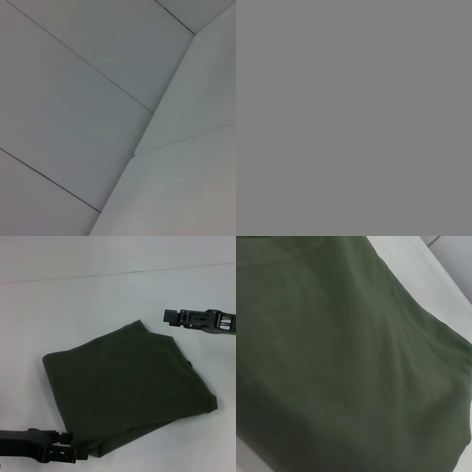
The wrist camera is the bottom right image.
Which would the camera see as farther away: the surface at x=293, y=406 or the navy green shirt @ x=325, y=367?
the navy green shirt @ x=325, y=367
Tell me the distance from the viewpoint to the surface at x=361, y=239. Report lengths in centimetres.
28.4 centimeters
Say the depth of the surface at x=379, y=444. Report lengths in centimetres.
19.6 centimeters
Give me the range from the camera to the surface at x=345, y=431. Report lengths in centimetres.
18.5 centimeters
Tell me the distance from the viewpoint to the surface at x=277, y=450. Report lengths in centimetres.
17.3 centimeters
Work out how far the surface at x=301, y=454 is from the camera's viewpoint. Report lengths in centimetres.
17.5 centimeters
The surface at x=354, y=336 closer than 18 centimeters to the lens? (yes/no)
no
